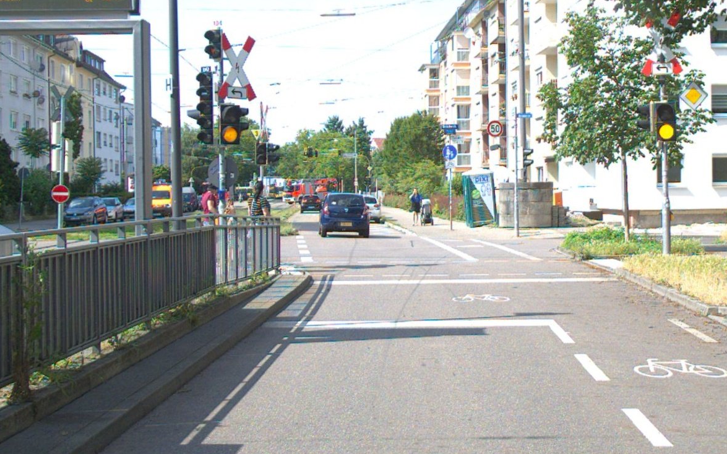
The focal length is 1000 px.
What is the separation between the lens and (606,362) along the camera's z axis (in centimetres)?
883

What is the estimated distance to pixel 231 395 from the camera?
7.61m

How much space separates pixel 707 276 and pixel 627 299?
5.11 feet

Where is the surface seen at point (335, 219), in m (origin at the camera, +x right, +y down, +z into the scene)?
(-0.93, -0.25, 34.43)

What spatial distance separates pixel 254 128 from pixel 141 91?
87.9 feet

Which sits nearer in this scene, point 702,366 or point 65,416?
point 65,416

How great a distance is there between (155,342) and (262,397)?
1.61 meters

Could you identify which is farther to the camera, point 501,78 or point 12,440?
point 501,78

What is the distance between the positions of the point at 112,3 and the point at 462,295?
668 centimetres

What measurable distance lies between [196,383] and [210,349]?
3.61 feet

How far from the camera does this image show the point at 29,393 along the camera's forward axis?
20.6 feet

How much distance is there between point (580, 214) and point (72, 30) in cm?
3693

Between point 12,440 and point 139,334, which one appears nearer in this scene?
point 12,440

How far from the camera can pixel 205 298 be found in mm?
11560

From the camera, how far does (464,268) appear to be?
1946 centimetres

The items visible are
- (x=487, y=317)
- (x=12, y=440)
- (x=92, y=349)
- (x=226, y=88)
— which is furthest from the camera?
(x=226, y=88)

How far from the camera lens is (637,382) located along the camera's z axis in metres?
7.77

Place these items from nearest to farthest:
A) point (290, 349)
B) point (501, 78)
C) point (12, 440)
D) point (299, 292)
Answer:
point (12, 440) < point (290, 349) < point (299, 292) < point (501, 78)

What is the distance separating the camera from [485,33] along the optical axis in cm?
7830

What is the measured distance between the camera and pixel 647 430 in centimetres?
633

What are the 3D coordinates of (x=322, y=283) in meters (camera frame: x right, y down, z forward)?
(-0.66, 0.88, 16.63)

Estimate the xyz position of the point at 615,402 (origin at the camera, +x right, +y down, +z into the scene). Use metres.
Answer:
(1.81, 1.20, 7.09)

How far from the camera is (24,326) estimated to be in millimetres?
6265
